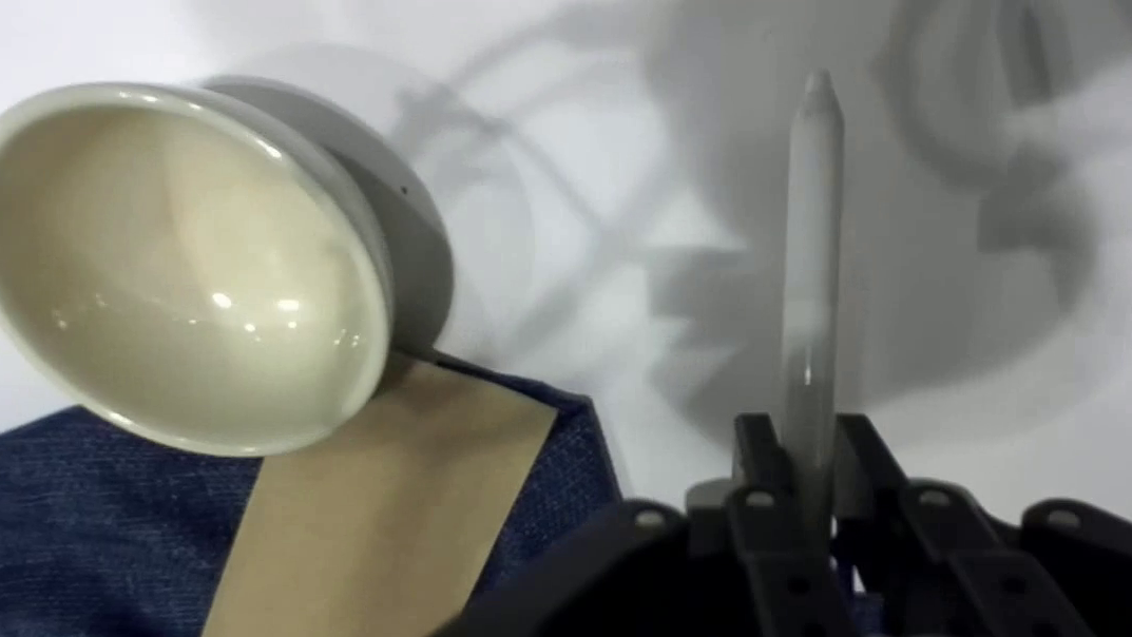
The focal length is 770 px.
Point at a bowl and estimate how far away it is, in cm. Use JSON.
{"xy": [186, 265], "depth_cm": 27.1}
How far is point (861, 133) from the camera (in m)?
0.28
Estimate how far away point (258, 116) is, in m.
0.23
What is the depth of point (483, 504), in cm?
35.2
